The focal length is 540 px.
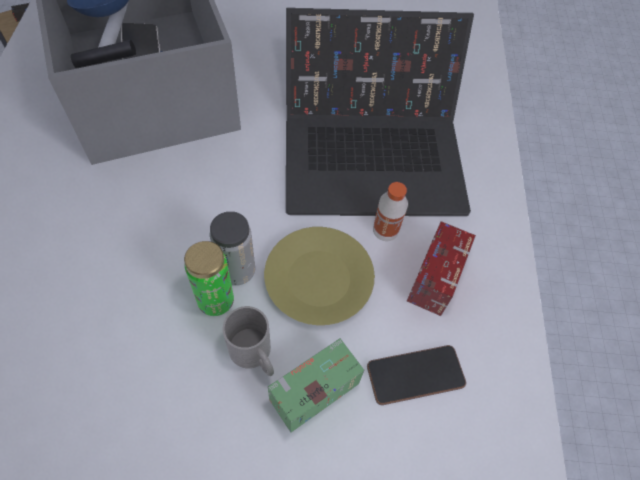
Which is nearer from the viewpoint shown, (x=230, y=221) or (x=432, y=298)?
(x=230, y=221)

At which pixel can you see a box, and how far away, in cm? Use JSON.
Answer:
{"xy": [315, 384], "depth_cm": 78.2}

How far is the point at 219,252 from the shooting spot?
796 millimetres

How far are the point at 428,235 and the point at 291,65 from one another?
0.423m

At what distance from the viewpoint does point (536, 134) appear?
242.3cm

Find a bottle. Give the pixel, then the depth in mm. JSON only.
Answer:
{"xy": [390, 212], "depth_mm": 921}

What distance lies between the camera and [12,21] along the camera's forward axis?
2.215 meters

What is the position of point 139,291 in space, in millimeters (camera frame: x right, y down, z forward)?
(-307, 88, 924)

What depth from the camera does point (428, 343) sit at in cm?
90.2

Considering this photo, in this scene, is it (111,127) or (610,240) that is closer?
(111,127)

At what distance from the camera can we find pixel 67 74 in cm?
87.2

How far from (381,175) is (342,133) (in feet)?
0.420

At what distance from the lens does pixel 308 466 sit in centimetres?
79.5

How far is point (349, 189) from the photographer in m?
1.040

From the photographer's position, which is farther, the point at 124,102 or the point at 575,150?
the point at 575,150

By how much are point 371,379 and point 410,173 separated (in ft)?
1.378

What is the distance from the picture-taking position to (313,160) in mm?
1070

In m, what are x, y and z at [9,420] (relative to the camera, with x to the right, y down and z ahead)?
(-0.462, 0.269, 0.808)

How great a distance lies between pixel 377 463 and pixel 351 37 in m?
0.752
